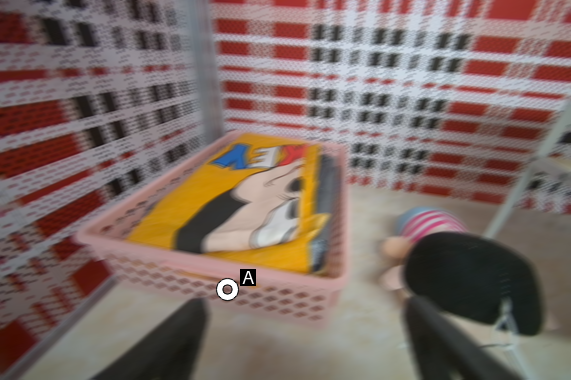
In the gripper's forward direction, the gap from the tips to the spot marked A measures 8 centimeters.
